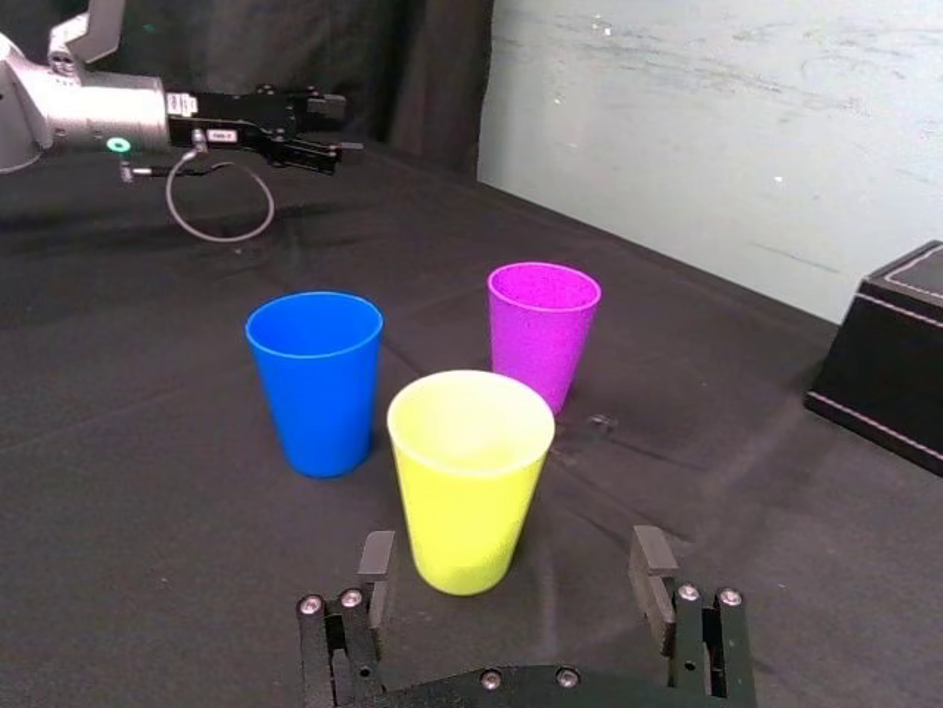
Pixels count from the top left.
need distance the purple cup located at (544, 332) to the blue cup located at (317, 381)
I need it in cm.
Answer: Around 12.1 centimeters.
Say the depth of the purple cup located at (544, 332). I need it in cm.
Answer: Around 31.1 centimeters.
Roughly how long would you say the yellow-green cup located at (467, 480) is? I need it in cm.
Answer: Around 9.3 centimeters.
